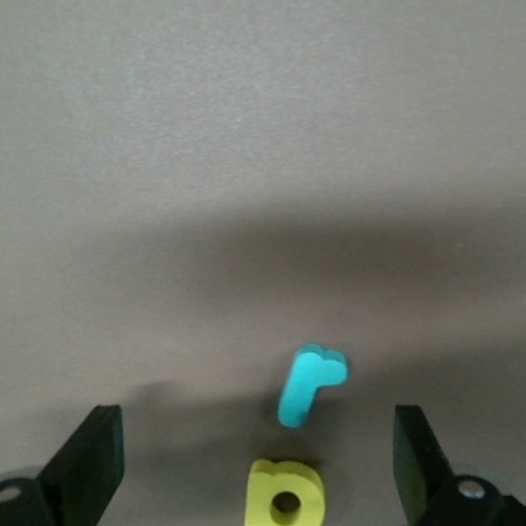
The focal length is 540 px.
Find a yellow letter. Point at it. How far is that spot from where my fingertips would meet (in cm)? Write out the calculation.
Where the fingertips would meet: at (258, 422), depth ~ 16.4 cm
Yellow letter: at (270, 479), depth ~ 16.9 cm
Forward = object depth - fingertip depth = 16.9 - 16.4 = 0.5 cm
Right of the fingertips ~ 0.3 cm
Down from the fingertips ~ 2.0 cm
Straight-line distance = sqrt(forward**2 + right**2 + down**2) = sqrt(0.5**2 + 0.3**2 + 2.0**2) = 2.1 cm
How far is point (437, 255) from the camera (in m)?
0.168
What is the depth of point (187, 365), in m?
0.173
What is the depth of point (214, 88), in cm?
16.3
